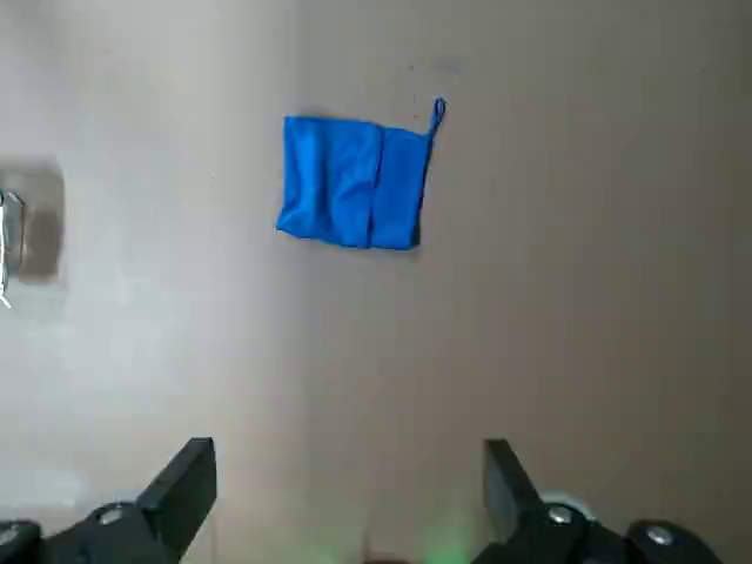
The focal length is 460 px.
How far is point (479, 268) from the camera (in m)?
0.574
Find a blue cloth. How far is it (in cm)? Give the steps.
Location: (354, 173)
Opposite edges: (286, 165), (424, 175)
Apparent size = √((424 − 286)² + (175 − 165)²) = 138 px
Real size ≈ 16.8 cm
Distance from the camera = focal length × real size ÷ apparent size = 460 × 16.8 ÷ 138 = 56.0 cm
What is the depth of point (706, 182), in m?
0.546
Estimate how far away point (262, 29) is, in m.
0.534
